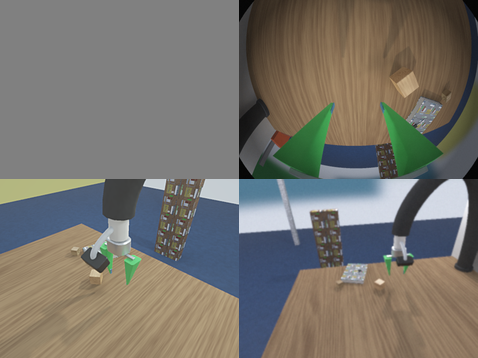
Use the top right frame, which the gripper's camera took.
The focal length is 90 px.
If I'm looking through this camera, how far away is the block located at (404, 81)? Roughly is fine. 5 in.
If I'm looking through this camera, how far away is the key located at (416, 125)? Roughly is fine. 8 in.
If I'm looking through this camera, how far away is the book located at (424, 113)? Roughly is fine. 7 in.
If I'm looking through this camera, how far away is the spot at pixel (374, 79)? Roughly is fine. 6 in.
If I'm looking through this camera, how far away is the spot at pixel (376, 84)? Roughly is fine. 7 in.
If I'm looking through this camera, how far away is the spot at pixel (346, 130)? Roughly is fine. 9 in.
